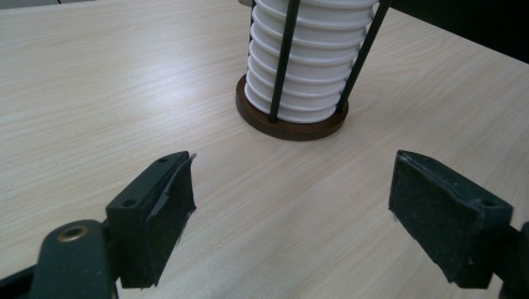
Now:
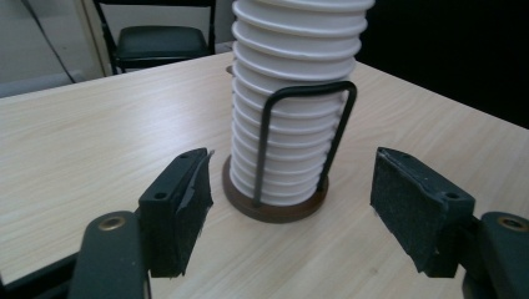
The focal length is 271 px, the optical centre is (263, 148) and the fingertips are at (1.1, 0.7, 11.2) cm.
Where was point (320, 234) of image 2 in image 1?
[338, 153]
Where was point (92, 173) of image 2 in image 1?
[98, 85]
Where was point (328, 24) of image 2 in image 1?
out of view
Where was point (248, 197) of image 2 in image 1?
[264, 112]
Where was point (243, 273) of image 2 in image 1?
[258, 182]
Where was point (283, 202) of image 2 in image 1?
[301, 119]
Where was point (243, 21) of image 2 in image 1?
out of view
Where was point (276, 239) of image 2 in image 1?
[292, 155]
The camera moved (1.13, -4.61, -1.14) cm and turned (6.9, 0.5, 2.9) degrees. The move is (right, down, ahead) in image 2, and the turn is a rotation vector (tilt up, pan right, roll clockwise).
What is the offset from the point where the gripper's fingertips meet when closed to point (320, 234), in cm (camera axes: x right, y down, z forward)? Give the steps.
Match in image 1: (338, 153)
Lens distortion: small
Corrected for the turn = (338, 153) rotated by (-6.9, -0.5, -2.9) degrees = (337, 182)
Parallax in y = 182 - 234 = -52 px
Pixels from centre = 182 - 148 = 34 px
Depth = (focal length * move down - pixels from centre * move ahead) / parallax = (271 * (-4.61) - 34 * (-1.14)) / (-52) = (-1249.31 - (-38.76)) / (-52) = -1210.55 / (-52) = 23.3 cm
Right of the camera = (x - centre x) * depth / focal length = (320 - 263) * 23.3 / 271 = 4.9 cm
Down from the camera = (y - centre y) * depth / focal length = (234 - 148) * 23.3 / 271 = 7.4 cm
Offset = (right, down, depth) - fingertips = (4.9, 7.4, 23.3) - (1.1, 0.7, 11.2) = (3.8, 6.7, 12.1) cm
Between the fingers? no
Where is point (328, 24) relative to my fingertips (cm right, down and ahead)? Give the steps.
Match in image 1: out of view, so can't triangulate
Estimated depth ~ 14.8 cm
Right of the camera = (x - centre x) * depth / focal length = (328 - 263) * 14.8 / 271 = 3.5 cm
Down from the camera = (y - centre y) * depth / focal length = (24 - 148) * 14.8 / 271 = -6.8 cm
Offset = (right, down, depth) - fingertips = (3.5, -6.8, 14.8) - (1.1, 0.7, 11.2) = (2.4, -7.5, 3.6) cm
Between the fingers? no
